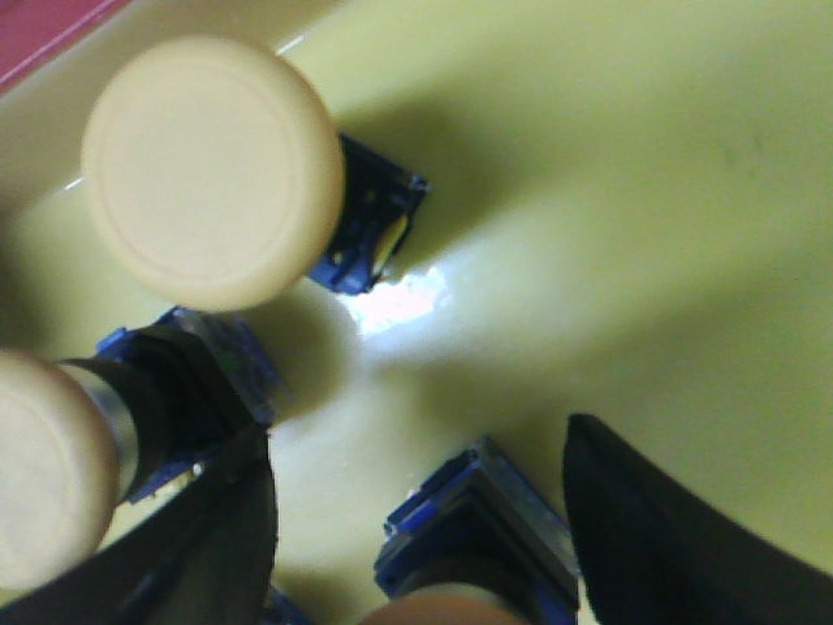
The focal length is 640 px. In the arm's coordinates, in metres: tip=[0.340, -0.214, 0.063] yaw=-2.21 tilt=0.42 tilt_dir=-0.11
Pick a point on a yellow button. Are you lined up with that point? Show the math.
Yellow button: pixel (212, 166)
Where the gripper would land: (464, 418)
Error right in the image ≈ -0.024 m
Error up in the image ≈ 0.052 m
Image right, in the arm's axes = (cos(yaw), sin(yaw)) = (cos(-2.21), sin(-2.21)) = (-0.597, -0.803)
Image up, in the arm's axes = (-sin(yaw), cos(yaw)) = (0.803, -0.597)
Move = error right × image right + error up × image up = -0.024 × (-0.597, -0.803) + 0.052 × (0.803, -0.597) = (0.056, -0.012) m
Target = tip + move = (0.340, -0.214) + (0.056, -0.012) = (0.396, -0.226) m
Length of the move = √(0.056² + (-0.012)²) = 0.057 m
Lined up (within 0.02 m)? 0.057 ≥ 0.02, so no
